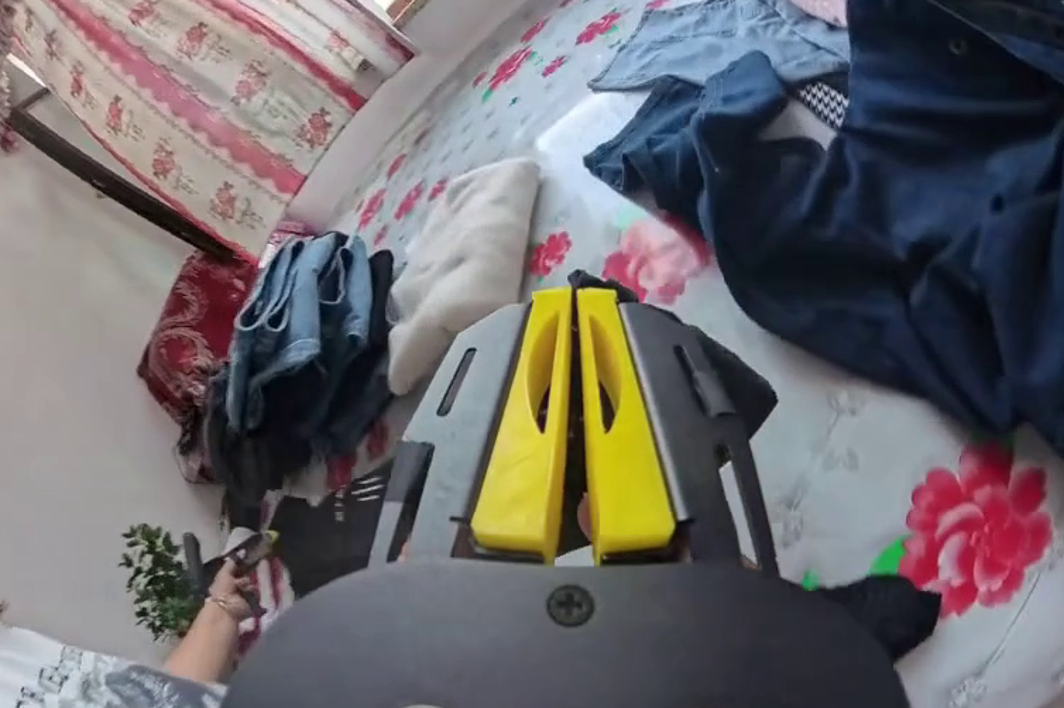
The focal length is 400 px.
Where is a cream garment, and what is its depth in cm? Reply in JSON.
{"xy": [467, 260], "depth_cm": 58.0}
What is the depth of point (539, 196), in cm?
72.3
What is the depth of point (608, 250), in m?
0.55
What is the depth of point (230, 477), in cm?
79.7
